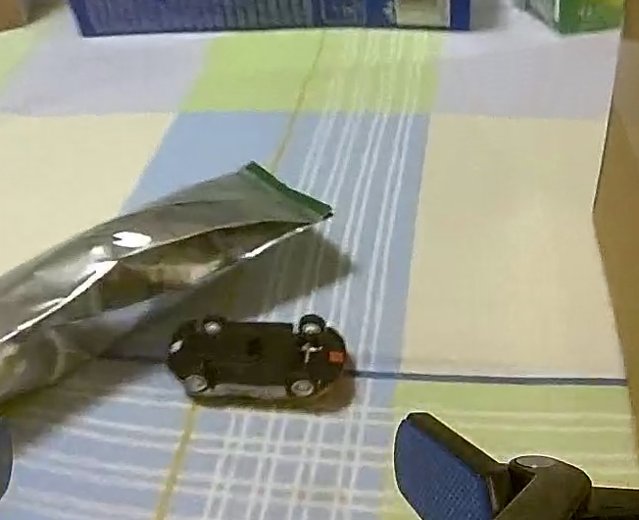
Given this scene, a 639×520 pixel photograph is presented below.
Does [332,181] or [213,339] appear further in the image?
[332,181]

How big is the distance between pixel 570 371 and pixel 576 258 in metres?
0.06

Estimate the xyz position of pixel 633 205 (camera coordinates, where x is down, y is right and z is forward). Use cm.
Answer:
(-2.0, 12.2, 26.5)

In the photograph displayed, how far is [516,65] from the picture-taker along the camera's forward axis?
1.427 ft

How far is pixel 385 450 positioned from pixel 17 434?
0.14m

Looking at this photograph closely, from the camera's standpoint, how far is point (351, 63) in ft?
1.46

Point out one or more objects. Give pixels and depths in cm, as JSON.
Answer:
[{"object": "small black toy car", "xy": [261, 359], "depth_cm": 27.1}]

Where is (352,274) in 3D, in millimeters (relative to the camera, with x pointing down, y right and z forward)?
(6, 14, 323)

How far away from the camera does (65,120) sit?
426 mm

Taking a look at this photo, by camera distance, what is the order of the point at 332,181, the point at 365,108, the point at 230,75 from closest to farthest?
the point at 332,181, the point at 365,108, the point at 230,75

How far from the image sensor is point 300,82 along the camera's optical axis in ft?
1.42

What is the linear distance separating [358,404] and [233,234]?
0.269 ft

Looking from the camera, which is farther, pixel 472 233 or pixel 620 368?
pixel 472 233

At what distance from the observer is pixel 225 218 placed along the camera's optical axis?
0.29 meters

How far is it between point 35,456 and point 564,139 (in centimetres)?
30.4

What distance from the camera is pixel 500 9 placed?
1.605 feet

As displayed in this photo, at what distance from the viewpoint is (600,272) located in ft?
1.03

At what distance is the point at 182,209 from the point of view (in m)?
0.30
